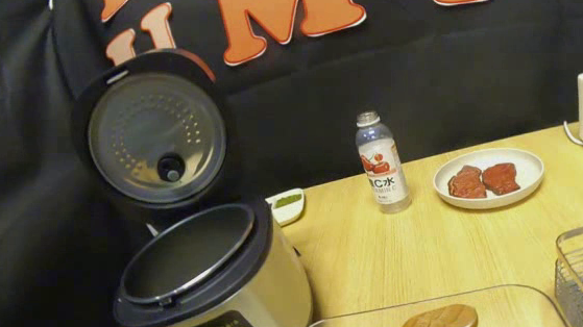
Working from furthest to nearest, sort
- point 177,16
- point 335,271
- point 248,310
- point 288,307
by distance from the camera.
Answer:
1. point 177,16
2. point 335,271
3. point 288,307
4. point 248,310

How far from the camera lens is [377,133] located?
0.51 meters

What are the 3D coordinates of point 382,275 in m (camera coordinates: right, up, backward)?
(0.108, -0.161, -0.390)

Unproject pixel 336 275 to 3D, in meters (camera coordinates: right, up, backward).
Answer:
(0.054, -0.173, -0.435)

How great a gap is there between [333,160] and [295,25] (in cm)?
37.8

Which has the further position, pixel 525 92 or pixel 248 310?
pixel 525 92

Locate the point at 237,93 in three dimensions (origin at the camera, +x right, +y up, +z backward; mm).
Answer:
(-145, 192, -813)

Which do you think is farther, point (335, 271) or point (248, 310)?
point (335, 271)

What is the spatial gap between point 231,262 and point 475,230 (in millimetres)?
319

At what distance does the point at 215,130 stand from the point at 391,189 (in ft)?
0.97

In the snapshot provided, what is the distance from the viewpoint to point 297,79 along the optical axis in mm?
756

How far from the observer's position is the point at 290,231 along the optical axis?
2.086 ft

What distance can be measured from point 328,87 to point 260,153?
0.26 m

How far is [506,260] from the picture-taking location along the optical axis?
30.6 cm

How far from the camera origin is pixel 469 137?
2.268 ft

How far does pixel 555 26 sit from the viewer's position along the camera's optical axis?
0.52 m

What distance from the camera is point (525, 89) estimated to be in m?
0.60

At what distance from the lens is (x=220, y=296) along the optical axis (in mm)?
252

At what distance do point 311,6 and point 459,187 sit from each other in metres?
0.54

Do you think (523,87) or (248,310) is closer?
(248,310)

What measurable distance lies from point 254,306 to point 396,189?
0.34m

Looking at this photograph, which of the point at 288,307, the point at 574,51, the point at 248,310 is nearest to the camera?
the point at 248,310

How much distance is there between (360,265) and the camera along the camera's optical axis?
43.4 cm
